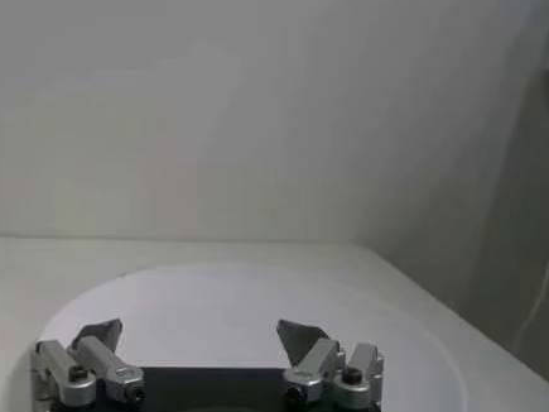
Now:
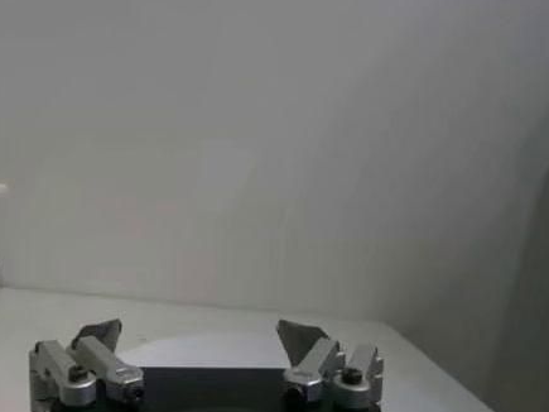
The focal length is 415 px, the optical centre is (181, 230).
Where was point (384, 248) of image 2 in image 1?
[363, 172]
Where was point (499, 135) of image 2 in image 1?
[482, 45]
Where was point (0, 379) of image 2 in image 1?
out of view
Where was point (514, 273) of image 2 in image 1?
[493, 189]
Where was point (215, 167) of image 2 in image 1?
[187, 97]
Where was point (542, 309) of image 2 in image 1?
[519, 223]
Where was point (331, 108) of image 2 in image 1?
[305, 25]
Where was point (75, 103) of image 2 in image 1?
[34, 36]
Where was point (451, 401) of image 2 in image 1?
[423, 313]
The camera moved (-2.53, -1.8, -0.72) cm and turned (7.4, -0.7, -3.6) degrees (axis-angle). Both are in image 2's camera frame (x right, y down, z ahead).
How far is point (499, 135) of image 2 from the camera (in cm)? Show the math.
In image 1: (482, 45)
Lens distortion: small
Corrected for the turn = (482, 45) rotated by (-7.4, 0.7, 3.6) degrees = (485, 123)
Disparity in x = 485 - 499 = -14 px
Pixels from centre = 485 - 181 = 304 px
Depth = (focal length × move right - pixels from centre × move ahead) / disparity = (415 × (-2.53) - 304 × (-0.72)) / (-14) = (-1049.95 - (-218.88)) / (-14) = -831.07 / (-14) = 59.4 cm
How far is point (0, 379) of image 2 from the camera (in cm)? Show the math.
In image 1: out of view, so can't triangulate
Depth ≈ 40.4 cm
